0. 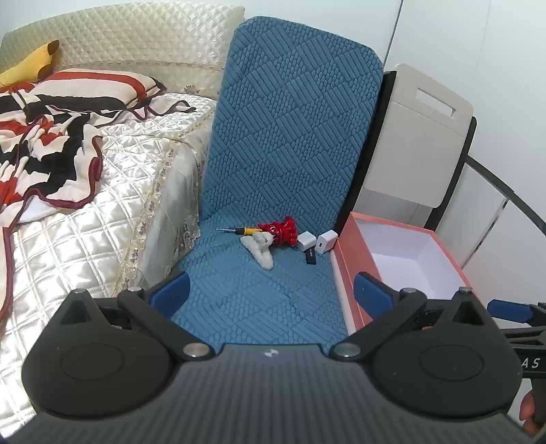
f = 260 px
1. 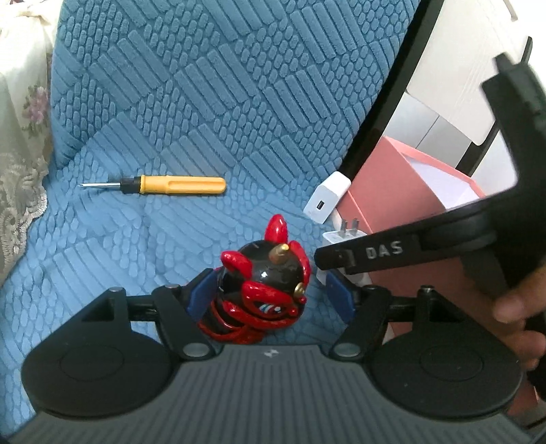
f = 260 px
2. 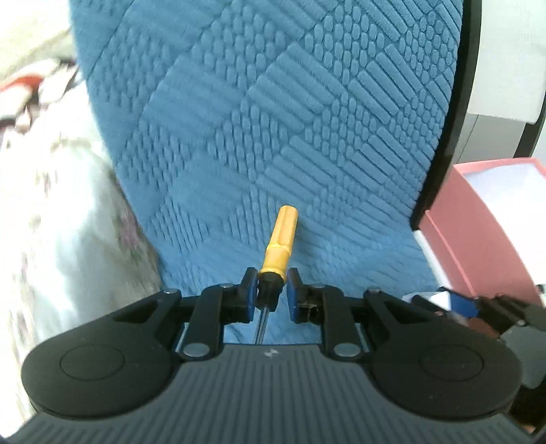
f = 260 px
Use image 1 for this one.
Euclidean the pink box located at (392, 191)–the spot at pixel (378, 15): 8.1in
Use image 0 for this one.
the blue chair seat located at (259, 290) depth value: 21.0in
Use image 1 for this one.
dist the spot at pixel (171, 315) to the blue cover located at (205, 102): 9.0in
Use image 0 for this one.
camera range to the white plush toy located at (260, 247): 23.7in
